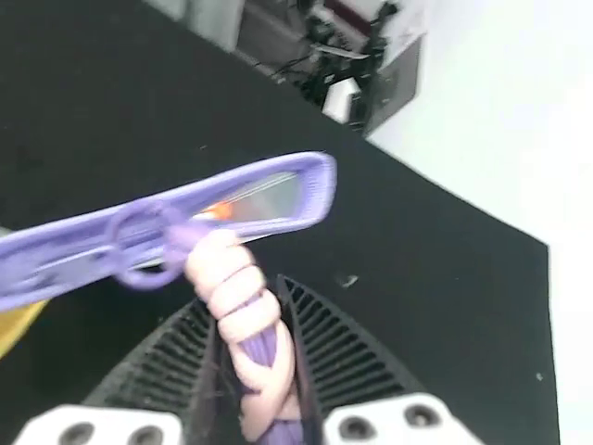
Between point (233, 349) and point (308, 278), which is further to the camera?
point (308, 278)

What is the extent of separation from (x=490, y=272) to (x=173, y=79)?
0.396 m

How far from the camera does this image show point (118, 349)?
289 millimetres

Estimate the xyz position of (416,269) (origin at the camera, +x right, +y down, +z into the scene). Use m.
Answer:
(0.116, 0.048, 0.436)

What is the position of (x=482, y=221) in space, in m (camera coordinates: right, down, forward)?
(0.215, -0.002, 0.507)

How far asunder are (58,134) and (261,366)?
0.971 ft

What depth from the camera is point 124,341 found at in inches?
11.52

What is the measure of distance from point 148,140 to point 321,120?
0.588ft

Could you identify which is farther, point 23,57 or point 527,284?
point 527,284

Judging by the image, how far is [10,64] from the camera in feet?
1.044

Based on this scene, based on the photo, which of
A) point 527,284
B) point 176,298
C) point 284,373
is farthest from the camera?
point 527,284

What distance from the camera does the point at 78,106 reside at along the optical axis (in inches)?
13.08

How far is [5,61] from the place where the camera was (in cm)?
31.7

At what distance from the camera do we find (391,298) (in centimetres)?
40.9

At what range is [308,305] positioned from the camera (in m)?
0.116

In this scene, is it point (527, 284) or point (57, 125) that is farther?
point (527, 284)

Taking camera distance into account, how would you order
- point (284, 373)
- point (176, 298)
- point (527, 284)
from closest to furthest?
point (284, 373) → point (176, 298) → point (527, 284)

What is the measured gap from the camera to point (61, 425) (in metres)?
0.073

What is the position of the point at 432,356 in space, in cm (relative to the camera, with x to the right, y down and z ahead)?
(12.4, 12.9, 40.6)

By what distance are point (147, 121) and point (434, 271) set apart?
0.316 m

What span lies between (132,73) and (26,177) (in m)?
0.124

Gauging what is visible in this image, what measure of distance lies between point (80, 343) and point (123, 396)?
0.233 metres

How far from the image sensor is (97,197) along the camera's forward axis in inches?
12.52
